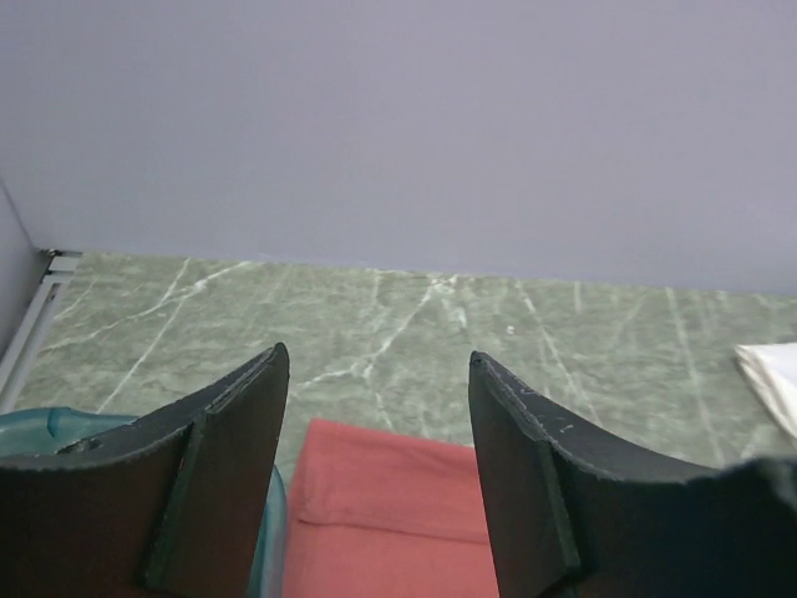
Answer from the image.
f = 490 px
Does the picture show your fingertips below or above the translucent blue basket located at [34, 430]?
The fingertips appear above the translucent blue basket located at [34, 430] in the picture.
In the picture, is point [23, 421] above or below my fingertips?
In the picture, point [23, 421] is below the fingertips.
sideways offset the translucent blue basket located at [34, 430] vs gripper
About 250 millimetres to the left.
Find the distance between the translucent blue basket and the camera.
339 millimetres from the camera.
